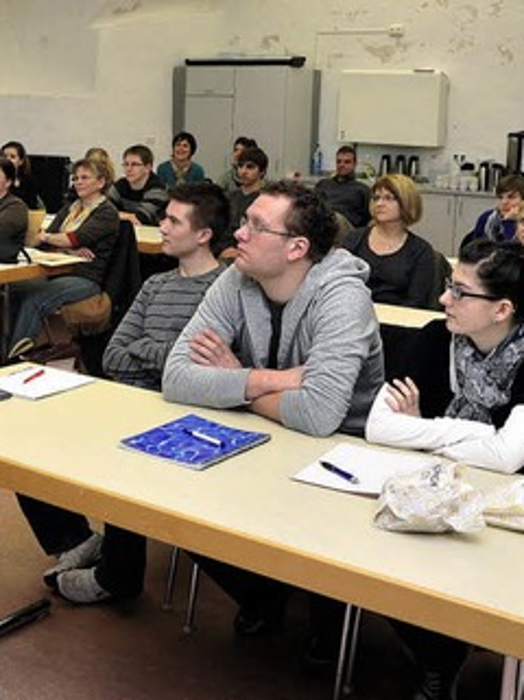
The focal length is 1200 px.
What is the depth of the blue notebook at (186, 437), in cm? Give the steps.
Endpoints: (120, 444), (270, 437)
Actual span ≈ 31.5 cm
Span in pixels = √((270 - 120)² + (444 - 437)²) = 150 px
Depth = focal length · actual span / span in pixels = 1200 · 31.5 / 150 = 252.0 cm
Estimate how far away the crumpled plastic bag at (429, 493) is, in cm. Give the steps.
Endpoints: (378, 498), (483, 498)
Actual span ≈ 17.9 cm
Span in pixels = 483 - 378 = 105 px
Depth = focal length · actual span / span in pixels = 1200 · 17.9 / 105 = 204.6 cm
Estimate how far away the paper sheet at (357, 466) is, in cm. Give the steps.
Endpoints: (292, 478), (440, 460)
Actual span ≈ 29.7 cm
Span in pixels = √((440 - 292)² + (478 - 460)²) = 149 px
Depth = focal length · actual span / span in pixels = 1200 · 29.7 / 149 = 239.2 cm
